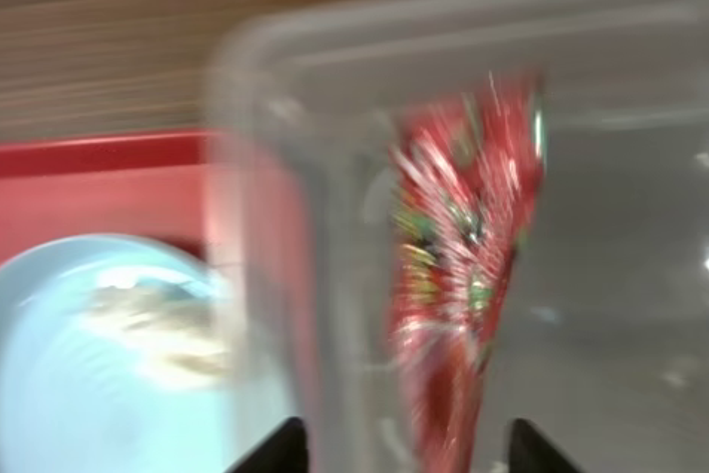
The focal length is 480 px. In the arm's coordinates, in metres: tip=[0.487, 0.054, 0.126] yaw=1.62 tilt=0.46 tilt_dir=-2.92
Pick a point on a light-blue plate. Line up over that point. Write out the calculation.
Light-blue plate: at (79, 449)
Going straight down, the gripper lands at: (431, 345)
Offset right in the image ≈ -0.176 m
Offset up in the image ≈ -0.055 m
Image right, in the arm's axes = (cos(yaw), sin(yaw)) = (cos(1.62), sin(1.62)) = (-0.049, 0.999)
Image up, in the arm's axes = (-sin(yaw), cos(yaw)) = (-0.999, -0.049)
Move = offset right · image right + offset up · image up = -0.176 · (-0.049, 0.999) + (-0.055) · (-0.999, -0.049) = (0.064, -0.173) m
Goal = tip + move = (0.487, 0.054) + (0.064, -0.173) = (0.551, -0.119) m
Length of the move = √(0.064² + (-0.173)²) = 0.184 m
Lined up already (within 0.02 m)? 0.184 ≥ 0.02, so no
